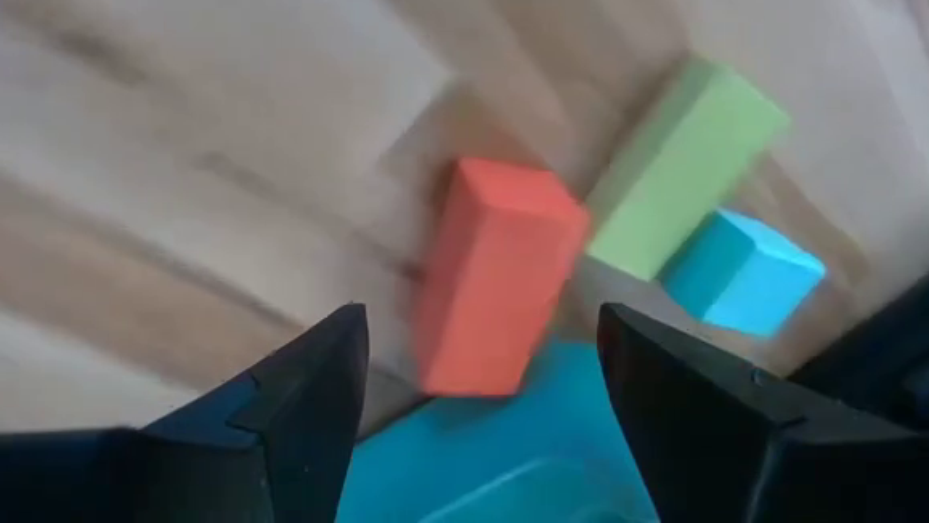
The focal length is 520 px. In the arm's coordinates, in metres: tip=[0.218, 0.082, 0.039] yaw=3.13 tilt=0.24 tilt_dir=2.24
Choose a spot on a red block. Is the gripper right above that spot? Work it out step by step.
Red block: pixel (496, 273)
Going straight down, the gripper lands at: (469, 258)
Error right in the picture ≈ 0.007 m
Error up in the picture ≈ -0.005 m
Picture right, in the arm's axes = (cos(yaw), sin(yaw)) = (cos(3.13), sin(3.13)) = (-1.000, 0.012)
Picture up, in the arm's axes = (-sin(yaw), cos(yaw)) = (-0.012, -1.000)
Move = error right × picture right + error up × picture up = 0.007 × (-1.000, 0.012) + (-0.005) × (-0.012, -1.000) = (-0.007, 0.005) m
New position = tip + move = (0.218, 0.082) + (-0.007, 0.005) = (0.211, 0.087) m
Distance to move = √((-0.007)² + 0.005²) = 0.009 m
Lined up (within 0.02 m)? 0.009 < 0.02, so yes
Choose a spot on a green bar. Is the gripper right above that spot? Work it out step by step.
Green bar: pixel (687, 166)
Going straight down, the gripper lands at: (469, 258)
Error right in the picture ≈ 0.066 m
Error up in the picture ≈ 0.014 m
Picture right, in the arm's axes = (cos(yaw), sin(yaw)) = (cos(3.13), sin(3.13)) = (-1.000, 0.012)
Picture up, in the arm's axes = (-sin(yaw), cos(yaw)) = (-0.012, -1.000)
Move = error right × picture right + error up × picture up = 0.066 × (-1.000, 0.012) + 0.014 × (-0.012, -1.000) = (-0.066, -0.013) m
New position = tip + move = (0.218, 0.082) + (-0.066, -0.013) = (0.152, 0.069) m
Distance to move = √((-0.066)² + (-0.013)²) = 0.067 m
Lined up (within 0.02 m)? 0.067 ≥ 0.02, so no
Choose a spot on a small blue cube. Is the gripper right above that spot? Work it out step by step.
Small blue cube: pixel (740, 271)
Going straight down, the gripper lands at: (469, 258)
Error right in the picture ≈ 0.082 m
Error up in the picture ≈ -0.015 m
Picture right, in the arm's axes = (cos(yaw), sin(yaw)) = (cos(3.13), sin(3.13)) = (-1.000, 0.012)
Picture up, in the arm's axes = (-sin(yaw), cos(yaw)) = (-0.012, -1.000)
Move = error right × picture right + error up × picture up = 0.082 × (-1.000, 0.012) + (-0.015) × (-0.012, -1.000) = (-0.082, 0.016) m
New position = tip + move = (0.218, 0.082) + (-0.082, 0.016) = (0.136, 0.098) m
Distance to move = √((-0.082)² + 0.016²) = 0.084 m
Lined up (within 0.02 m)? 0.084 ≥ 0.02, so no
